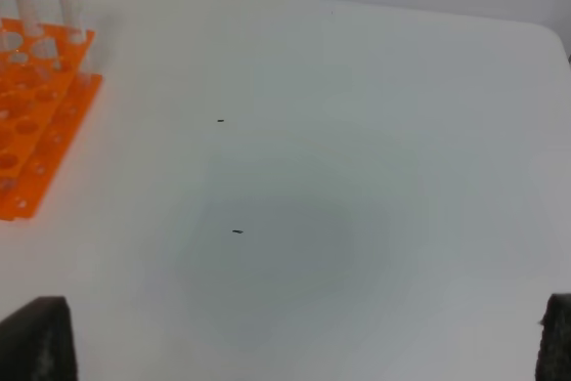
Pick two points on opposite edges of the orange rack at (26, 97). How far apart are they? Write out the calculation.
Physical span ≈ 14.5 cm
Edge pixels: (30, 38), (30, 216)
Span in pixels = 216 − 38 = 178 px
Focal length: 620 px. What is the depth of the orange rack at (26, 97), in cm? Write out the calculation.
Distance = focal length × physical span / span in pixels = 620 × 14.5 / 178 = 50.5 cm
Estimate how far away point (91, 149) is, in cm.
51.6
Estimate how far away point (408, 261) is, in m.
0.470
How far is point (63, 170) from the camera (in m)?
0.498
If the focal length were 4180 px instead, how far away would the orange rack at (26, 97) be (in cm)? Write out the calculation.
Distance = focal length × physical span / span in pixels = 4180 × 14.5 / 178 = 340.5 cm
